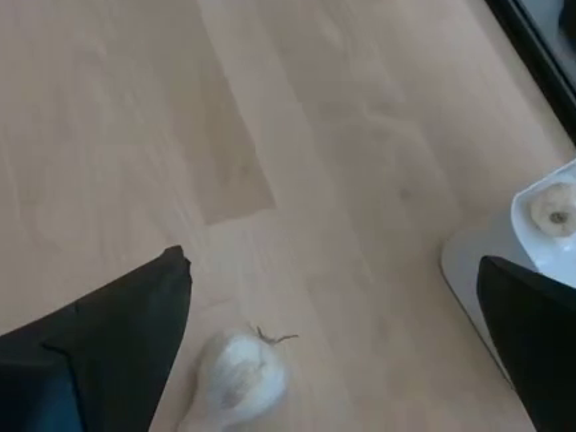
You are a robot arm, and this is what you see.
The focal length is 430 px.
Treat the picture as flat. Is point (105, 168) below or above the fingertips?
above
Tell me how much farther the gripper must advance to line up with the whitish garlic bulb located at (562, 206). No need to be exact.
19 centimeters
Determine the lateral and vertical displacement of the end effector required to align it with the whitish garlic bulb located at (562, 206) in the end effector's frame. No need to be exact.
18 centimeters right, 6 centimeters down
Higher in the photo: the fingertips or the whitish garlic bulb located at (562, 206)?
the whitish garlic bulb located at (562, 206)
